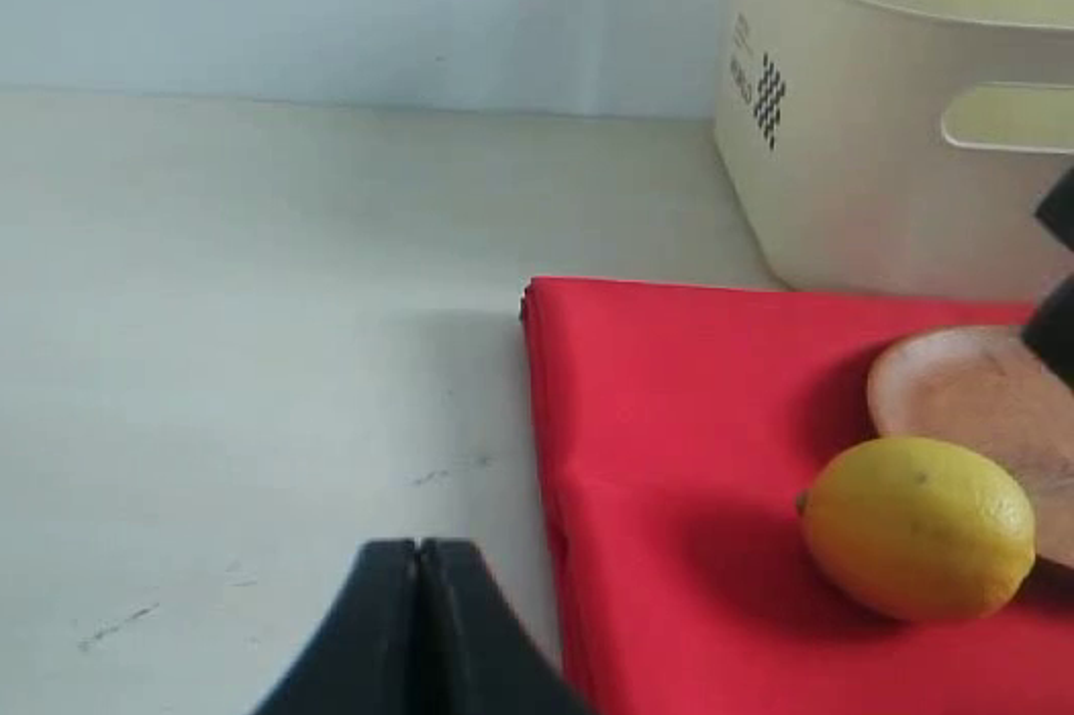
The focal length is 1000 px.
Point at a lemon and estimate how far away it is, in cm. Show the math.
Position in the image: (917, 523)
Opposite edges: (916, 438), (916, 620)
Size in the image = 620 − 438 = 182 px
Real size ≈ 5.5 cm
Depth = focal length × real size ÷ size in the image = 1000 × 5.5 ÷ 182 = 30.2 cm
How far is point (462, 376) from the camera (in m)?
0.440
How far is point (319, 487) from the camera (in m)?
0.382
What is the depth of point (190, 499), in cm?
37.5
